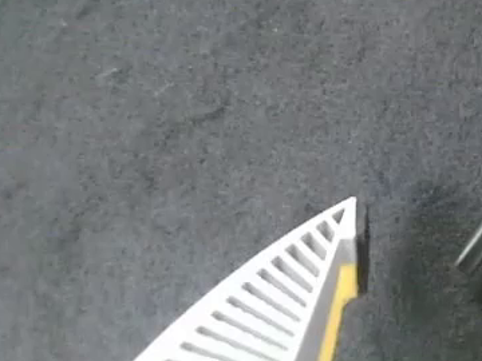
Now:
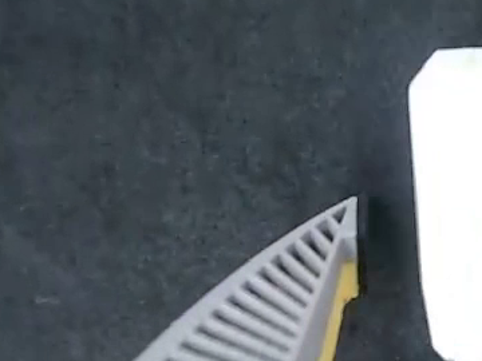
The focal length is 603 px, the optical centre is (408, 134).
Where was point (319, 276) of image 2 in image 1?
on the gripper
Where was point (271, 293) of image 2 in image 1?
on the gripper
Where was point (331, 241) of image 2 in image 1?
on the gripper
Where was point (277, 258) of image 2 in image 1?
on the gripper
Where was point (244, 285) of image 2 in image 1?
on the gripper
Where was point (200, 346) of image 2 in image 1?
on the gripper
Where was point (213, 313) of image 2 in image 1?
on the gripper
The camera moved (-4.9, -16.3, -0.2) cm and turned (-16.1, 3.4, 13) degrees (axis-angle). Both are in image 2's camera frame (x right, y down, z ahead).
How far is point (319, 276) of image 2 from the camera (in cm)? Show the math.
Match in image 1: it moves with the camera, so can't triangulate
Depth by eye ≈ 10.6 cm
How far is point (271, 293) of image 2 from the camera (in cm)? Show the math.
Match in image 1: it moves with the camera, so can't triangulate
Depth by eye ≈ 10.0 cm
